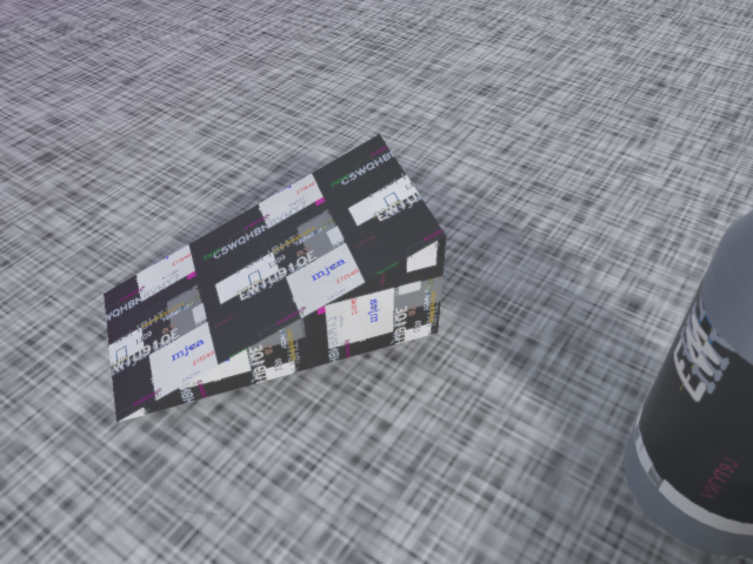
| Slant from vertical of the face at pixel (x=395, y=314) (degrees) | 0 deg |
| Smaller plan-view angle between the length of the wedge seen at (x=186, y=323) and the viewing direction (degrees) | 71 deg |
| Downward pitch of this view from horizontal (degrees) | 45 deg |
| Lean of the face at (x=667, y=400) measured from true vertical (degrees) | 0 deg |
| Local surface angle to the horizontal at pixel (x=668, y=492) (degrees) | 89 deg |
